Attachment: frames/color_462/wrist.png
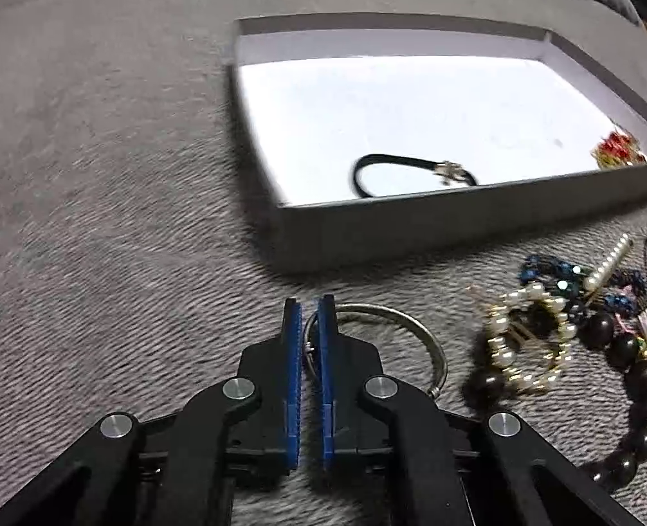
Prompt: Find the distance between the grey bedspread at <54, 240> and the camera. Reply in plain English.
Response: From the lens, the grey bedspread at <54, 240> is about 14.6 cm away.

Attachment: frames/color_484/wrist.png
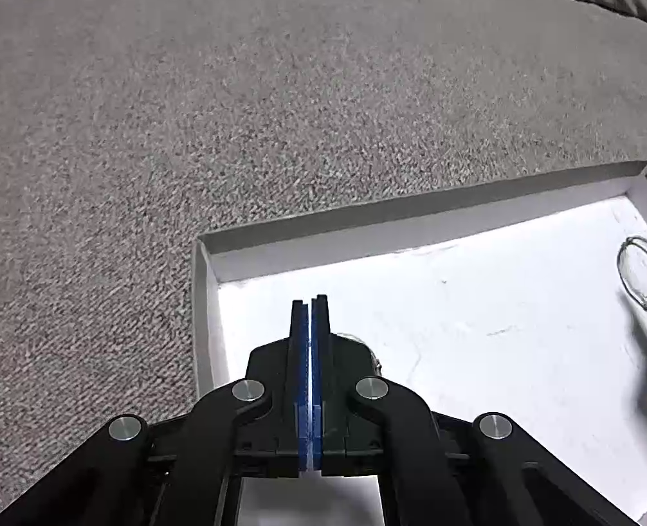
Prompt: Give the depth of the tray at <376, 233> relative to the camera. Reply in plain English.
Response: The camera sees the tray at <376, 233> at a depth of 17.7 cm.

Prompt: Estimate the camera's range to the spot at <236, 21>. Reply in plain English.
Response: Seen from the camera, the spot at <236, 21> lies at a depth of 30.7 cm.

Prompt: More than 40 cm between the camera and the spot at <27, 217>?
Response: nope

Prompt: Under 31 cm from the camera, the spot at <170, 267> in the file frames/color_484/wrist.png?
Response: yep

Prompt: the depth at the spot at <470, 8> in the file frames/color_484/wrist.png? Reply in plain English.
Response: From the lens, the spot at <470, 8> in the file frames/color_484/wrist.png is about 37.5 cm away.

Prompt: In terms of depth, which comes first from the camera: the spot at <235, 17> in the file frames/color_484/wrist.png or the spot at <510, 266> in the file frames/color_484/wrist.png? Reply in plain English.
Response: Comparing the spot at <235, 17> in the file frames/color_484/wrist.png with the spot at <510, 266> in the file frames/color_484/wrist.png, the nearer to the camera is the spot at <510, 266> in the file frames/color_484/wrist.png.

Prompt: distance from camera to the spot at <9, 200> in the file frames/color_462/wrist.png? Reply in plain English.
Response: The distance from the camera to the spot at <9, 200> in the file frames/color_462/wrist.png is 15.7 cm.

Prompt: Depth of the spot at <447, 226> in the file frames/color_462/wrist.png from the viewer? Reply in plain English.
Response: From where the picture was taken, the spot at <447, 226> in the file frames/color_462/wrist.png is about 14.3 cm away.

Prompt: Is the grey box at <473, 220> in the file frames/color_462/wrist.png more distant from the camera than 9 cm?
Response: yep

